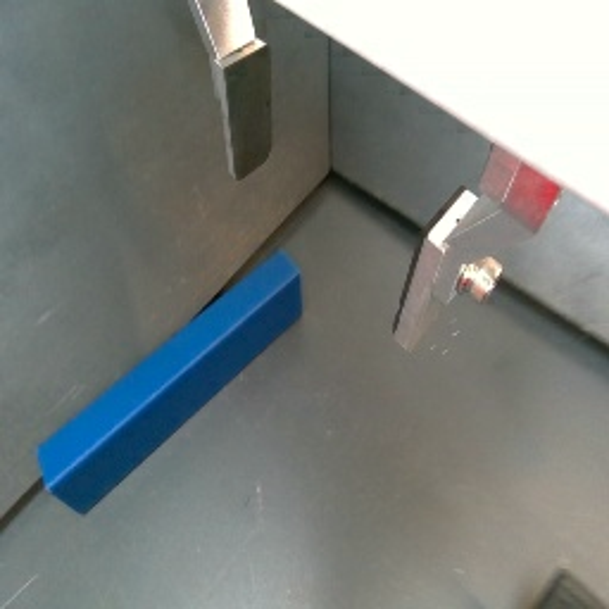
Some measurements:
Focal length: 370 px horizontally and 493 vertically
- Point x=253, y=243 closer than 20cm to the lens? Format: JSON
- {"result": false}
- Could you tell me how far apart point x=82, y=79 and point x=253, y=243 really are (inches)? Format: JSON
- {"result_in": 4.8}
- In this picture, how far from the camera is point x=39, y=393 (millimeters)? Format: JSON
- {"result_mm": 196}
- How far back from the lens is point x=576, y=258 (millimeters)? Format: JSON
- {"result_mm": 222}
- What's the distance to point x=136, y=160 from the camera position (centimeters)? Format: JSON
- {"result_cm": 22.2}
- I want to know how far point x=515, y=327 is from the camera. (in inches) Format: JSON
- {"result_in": 9.3}
